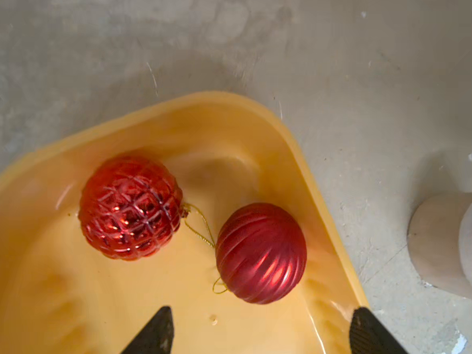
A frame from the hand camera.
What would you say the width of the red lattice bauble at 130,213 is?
Roughly 5.3 centimetres.
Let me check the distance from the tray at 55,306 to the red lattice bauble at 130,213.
Roughly 7.3 centimetres.
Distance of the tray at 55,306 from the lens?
Roughly 15.6 centimetres.
